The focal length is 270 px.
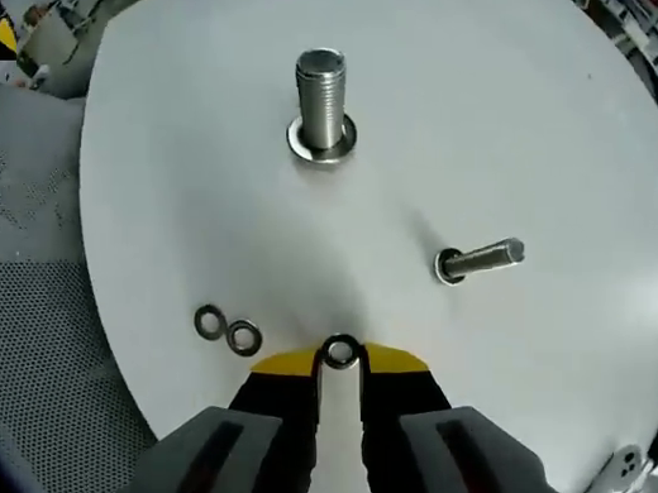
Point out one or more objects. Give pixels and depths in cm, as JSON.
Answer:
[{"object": "washer", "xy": [341, 353], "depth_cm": 12.7}, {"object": "white desk", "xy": [513, 90], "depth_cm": 16.0}, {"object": "large threaded stud", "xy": [319, 103], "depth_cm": 9.5}]

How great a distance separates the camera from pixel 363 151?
0.146 metres

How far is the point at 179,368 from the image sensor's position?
12.4 cm

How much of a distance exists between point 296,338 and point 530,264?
0.147 meters

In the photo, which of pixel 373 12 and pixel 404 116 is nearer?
pixel 404 116

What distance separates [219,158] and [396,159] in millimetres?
105

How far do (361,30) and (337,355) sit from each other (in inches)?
9.35

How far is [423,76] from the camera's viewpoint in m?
0.159

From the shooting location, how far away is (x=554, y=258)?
0.135 metres

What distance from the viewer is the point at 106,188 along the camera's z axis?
5.67 inches

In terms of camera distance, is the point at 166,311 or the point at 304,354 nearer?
the point at 304,354

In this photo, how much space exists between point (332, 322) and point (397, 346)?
0.119ft

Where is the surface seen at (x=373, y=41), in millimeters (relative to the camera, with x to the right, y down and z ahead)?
(36, -163, 166)

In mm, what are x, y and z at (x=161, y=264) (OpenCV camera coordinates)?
(-98, 12, 135)

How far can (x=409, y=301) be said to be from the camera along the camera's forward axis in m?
0.132

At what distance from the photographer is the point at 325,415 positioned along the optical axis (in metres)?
0.121

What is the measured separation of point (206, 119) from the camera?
152mm

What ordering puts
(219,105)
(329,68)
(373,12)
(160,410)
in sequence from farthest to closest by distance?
(373,12) > (219,105) > (160,410) > (329,68)
